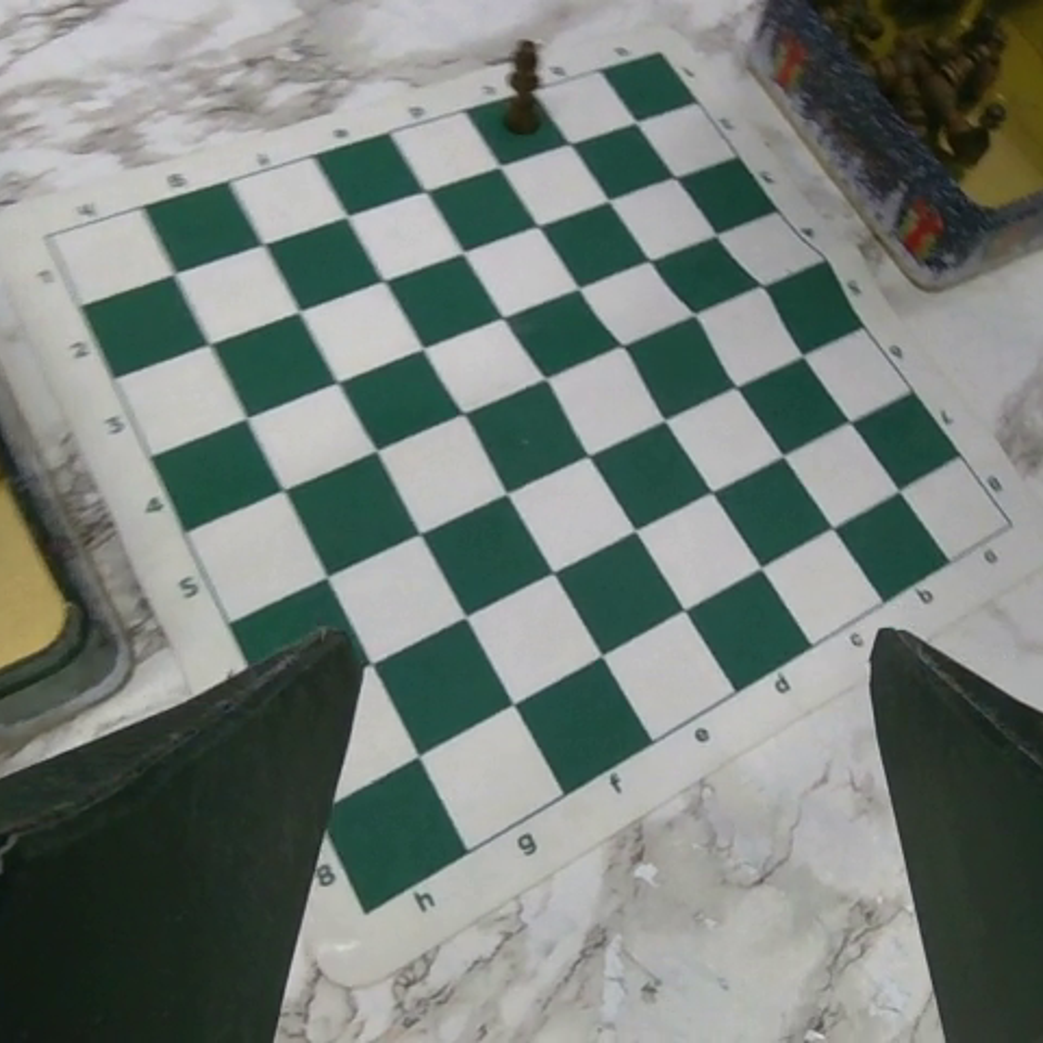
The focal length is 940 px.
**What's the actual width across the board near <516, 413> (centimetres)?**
33.4 cm

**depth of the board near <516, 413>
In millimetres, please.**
381 mm

